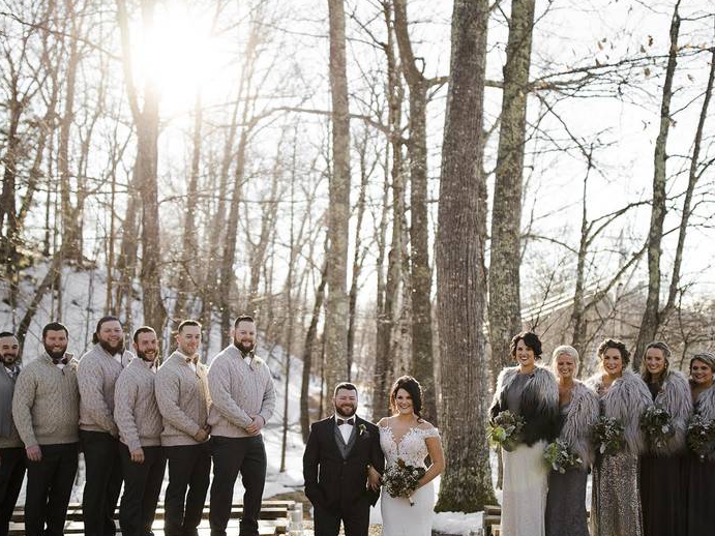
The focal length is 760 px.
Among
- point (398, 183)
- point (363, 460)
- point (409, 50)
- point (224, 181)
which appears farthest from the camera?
point (224, 181)

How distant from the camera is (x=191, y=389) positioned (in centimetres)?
725

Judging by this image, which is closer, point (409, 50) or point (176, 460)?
point (176, 460)

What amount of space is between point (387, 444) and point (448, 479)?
4.09 metres

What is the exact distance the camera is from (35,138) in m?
20.3

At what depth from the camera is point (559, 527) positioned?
6874 mm

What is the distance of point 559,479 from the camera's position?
6.93 meters

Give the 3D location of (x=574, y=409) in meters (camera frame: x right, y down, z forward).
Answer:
(2.03, 1.32, 7.04)

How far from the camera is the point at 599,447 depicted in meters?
6.98

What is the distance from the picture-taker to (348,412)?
6.71m

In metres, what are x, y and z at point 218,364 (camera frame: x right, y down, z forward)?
(-1.32, 0.92, 7.29)

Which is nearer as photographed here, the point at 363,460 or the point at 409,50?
the point at 363,460

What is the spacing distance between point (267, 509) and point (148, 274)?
630 cm

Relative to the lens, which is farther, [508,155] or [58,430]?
[508,155]

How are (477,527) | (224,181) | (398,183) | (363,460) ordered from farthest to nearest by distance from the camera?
(224,181), (398,183), (477,527), (363,460)

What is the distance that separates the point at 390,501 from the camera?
6.53 metres

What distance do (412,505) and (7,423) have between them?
3752 millimetres

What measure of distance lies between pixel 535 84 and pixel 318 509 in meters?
7.97

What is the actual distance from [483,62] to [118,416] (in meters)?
7.19

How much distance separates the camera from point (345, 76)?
1419 cm

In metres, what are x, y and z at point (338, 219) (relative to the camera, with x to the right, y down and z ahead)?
(-0.34, -0.88, 14.02)

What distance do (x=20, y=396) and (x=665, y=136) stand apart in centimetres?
1205

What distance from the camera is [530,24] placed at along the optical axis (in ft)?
39.6
